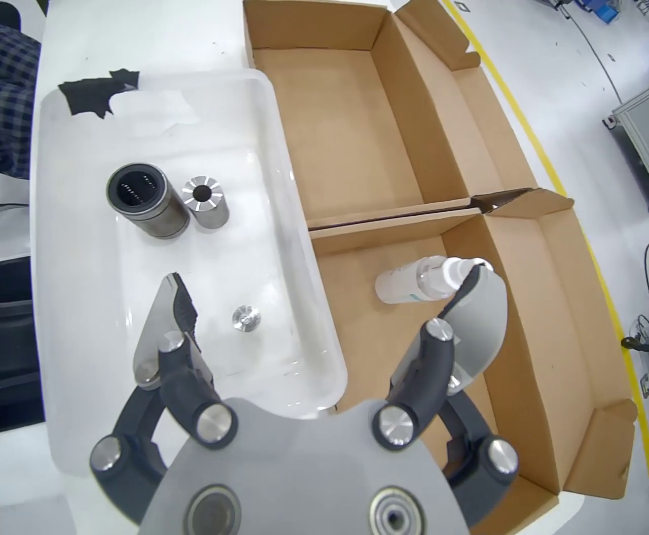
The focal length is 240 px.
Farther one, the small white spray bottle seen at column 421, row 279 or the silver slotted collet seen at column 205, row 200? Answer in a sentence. The silver slotted collet is further.
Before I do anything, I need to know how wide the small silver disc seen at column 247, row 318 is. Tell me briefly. 0.026 meters, roughly.
